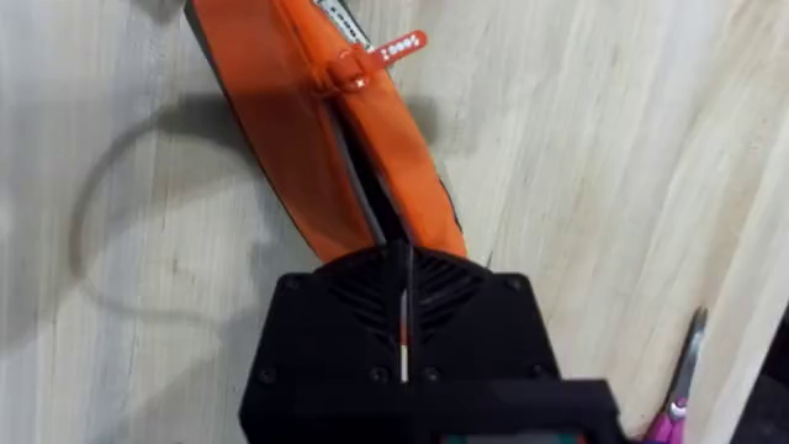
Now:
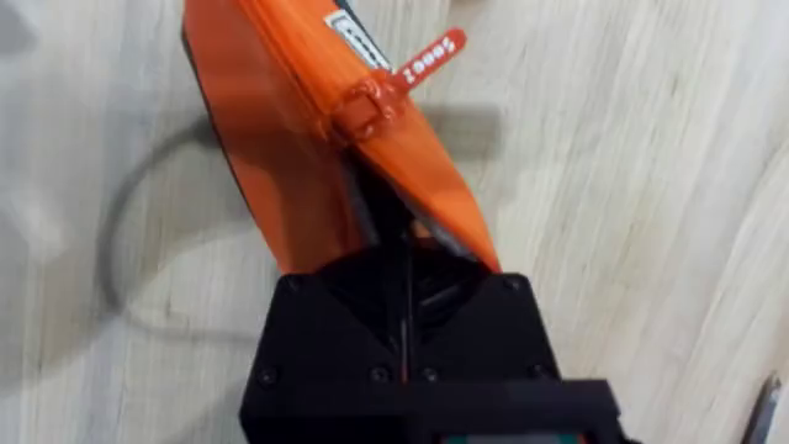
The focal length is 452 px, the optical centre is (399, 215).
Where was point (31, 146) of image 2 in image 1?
[42, 114]
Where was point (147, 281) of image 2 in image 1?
[155, 240]
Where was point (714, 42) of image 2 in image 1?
[646, 19]
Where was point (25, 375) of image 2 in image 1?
[41, 331]
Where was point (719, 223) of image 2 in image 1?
[654, 176]
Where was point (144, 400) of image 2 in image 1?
[155, 350]
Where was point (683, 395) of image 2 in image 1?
[628, 327]
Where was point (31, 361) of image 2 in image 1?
[47, 318]
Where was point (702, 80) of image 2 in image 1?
[637, 52]
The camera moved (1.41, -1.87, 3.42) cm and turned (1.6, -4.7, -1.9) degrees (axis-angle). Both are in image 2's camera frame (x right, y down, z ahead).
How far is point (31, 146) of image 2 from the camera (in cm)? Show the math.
Match in image 1: (42, 114)
Lens distortion: small
Without the rotation = (42, 114) rotated by (-1.6, 4.7, 1.9) degrees = (104, 122)
Shift in x = 104 − 31 = 73 px
Pixels from centre = 104 − 399 = -295 px
Depth = (focal length × move right − pixels from centre × move ahead) / shift = (452 × 1.41 − (-295) × 3.42) / 73 = (637.32 − (-1008.9)) / 73 = 1646.22 / 73 = 22.6 cm
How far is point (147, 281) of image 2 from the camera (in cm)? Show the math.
Match in image 1: (155, 240)
Lens distortion: small
Without the rotation = (155, 240) rotated by (-1.6, 4.7, 1.9) degrees = (200, 244)
Shift in x = 200 − 147 = 53 px
Pixels from centre = 200 − 399 = -199 px
Depth = (focal length × move right − pixels from centre × move ahead) / shift = (452 × 1.41 − (-199) × 3.42) / 53 = (637.32 − (-680.58)) / 53 = 1317.9 / 53 = 24.9 cm
